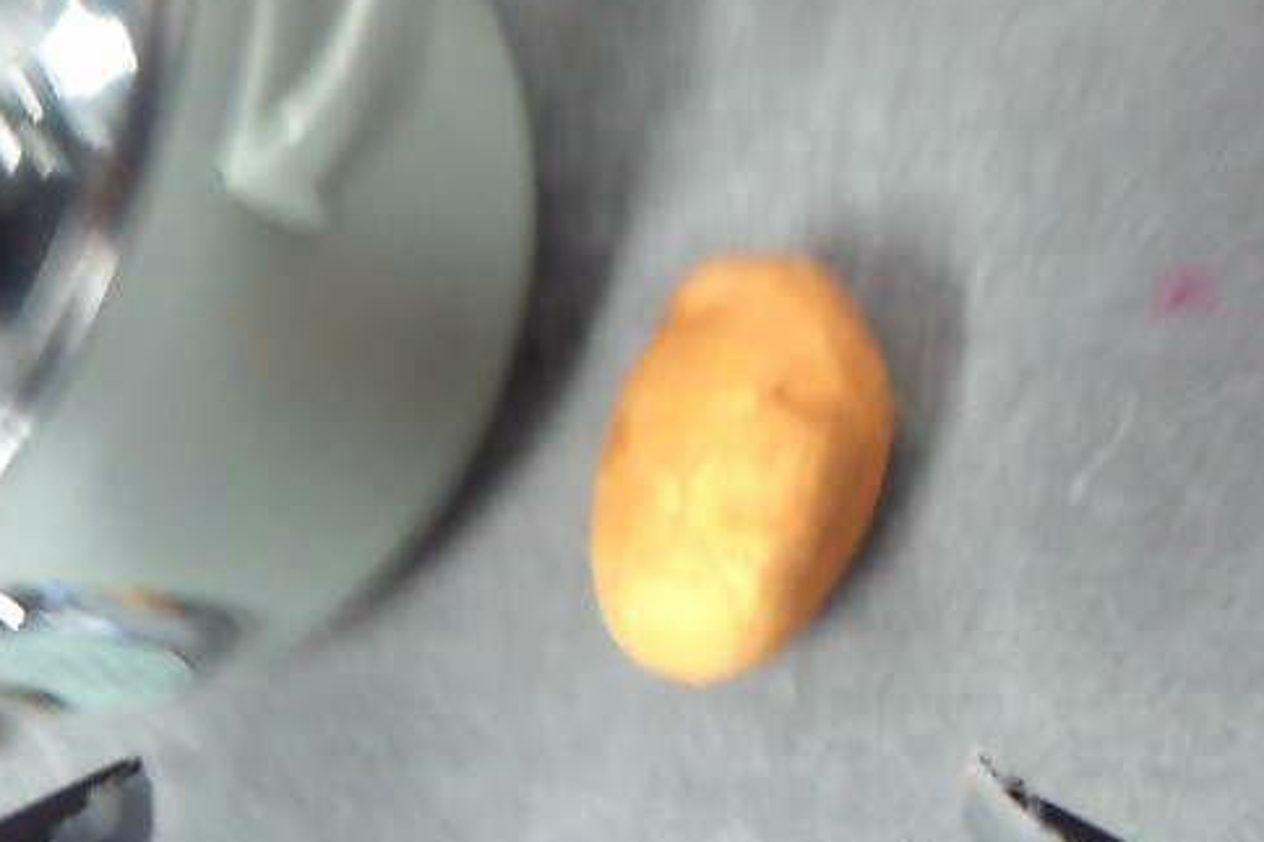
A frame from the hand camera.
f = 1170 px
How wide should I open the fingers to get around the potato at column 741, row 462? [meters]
0.061 m.

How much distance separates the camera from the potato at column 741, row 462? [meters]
0.233 m.

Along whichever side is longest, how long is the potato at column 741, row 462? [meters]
0.094 m.

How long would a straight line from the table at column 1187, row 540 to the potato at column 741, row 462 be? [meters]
0.092 m.

